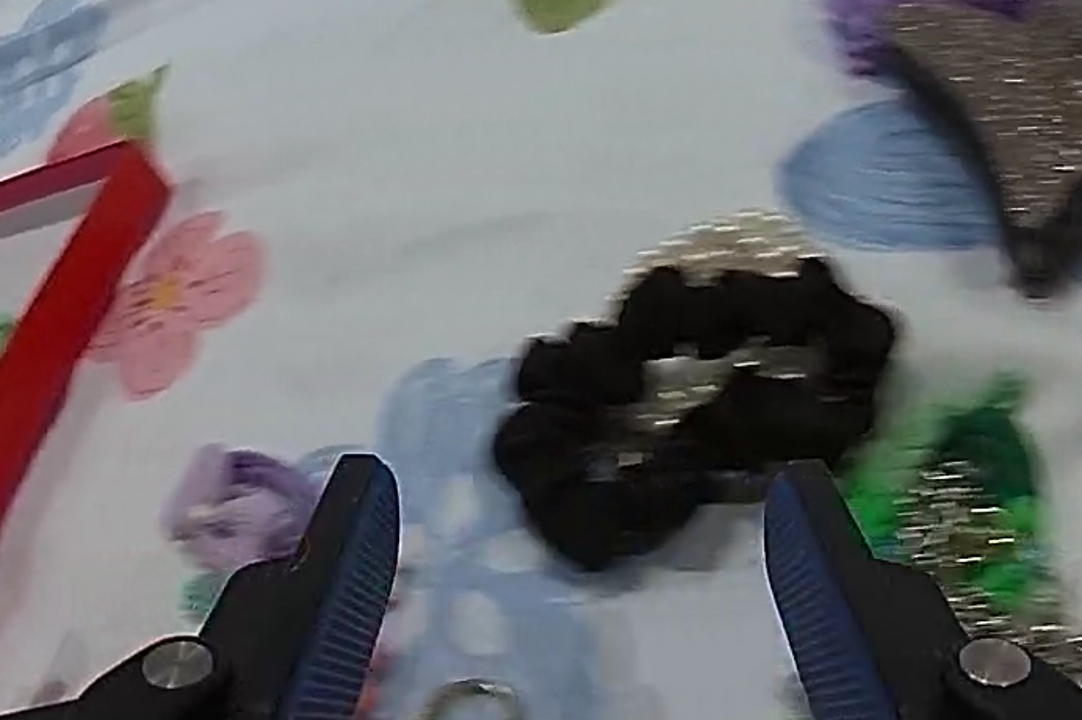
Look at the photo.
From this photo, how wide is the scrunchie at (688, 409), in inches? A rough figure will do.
About 2 in

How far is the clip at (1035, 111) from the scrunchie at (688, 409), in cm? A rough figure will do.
About 11 cm

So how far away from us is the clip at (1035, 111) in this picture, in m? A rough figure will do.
About 0.21 m

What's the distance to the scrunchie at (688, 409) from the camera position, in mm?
About 201 mm

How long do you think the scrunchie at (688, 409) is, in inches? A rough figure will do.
About 4 in

